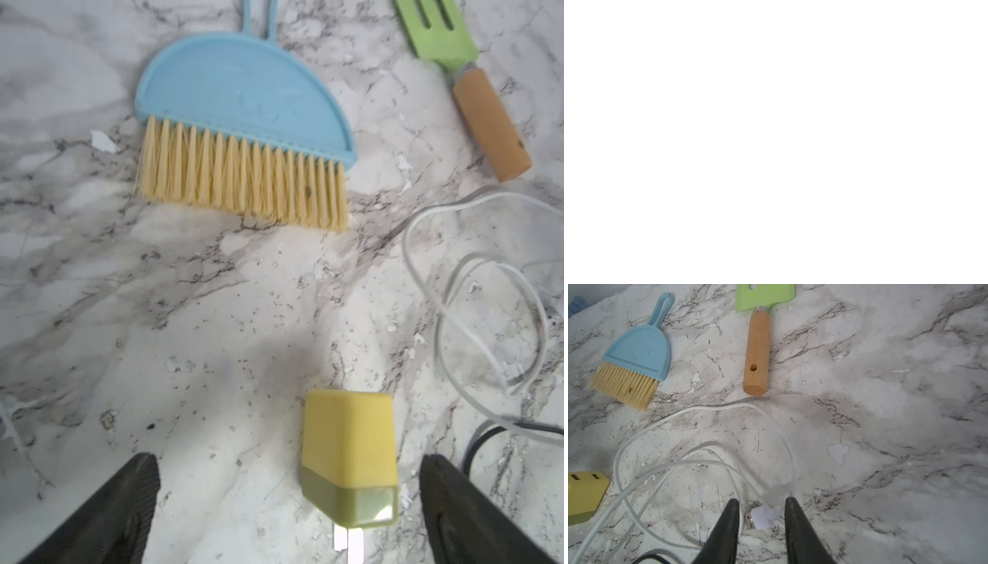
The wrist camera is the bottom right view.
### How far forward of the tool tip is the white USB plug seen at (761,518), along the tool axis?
about 0.022 m

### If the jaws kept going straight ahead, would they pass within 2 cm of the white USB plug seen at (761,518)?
no

